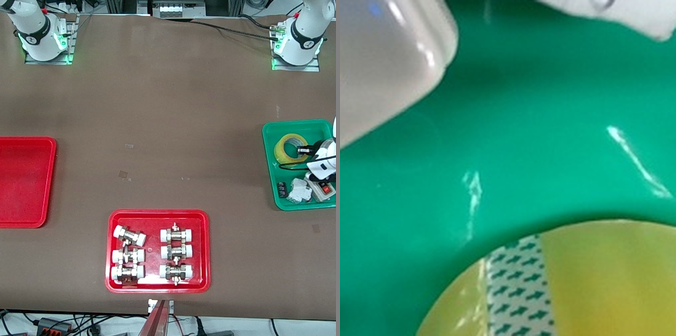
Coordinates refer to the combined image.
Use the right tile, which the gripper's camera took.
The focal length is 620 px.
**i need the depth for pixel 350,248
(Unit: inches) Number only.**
6.0

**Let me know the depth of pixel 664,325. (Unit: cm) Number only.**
11.2

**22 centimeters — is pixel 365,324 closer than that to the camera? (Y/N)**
Y

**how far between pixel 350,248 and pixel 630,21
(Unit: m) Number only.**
0.089

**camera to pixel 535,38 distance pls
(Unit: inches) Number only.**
5.4

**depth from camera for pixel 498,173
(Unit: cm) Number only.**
15.0

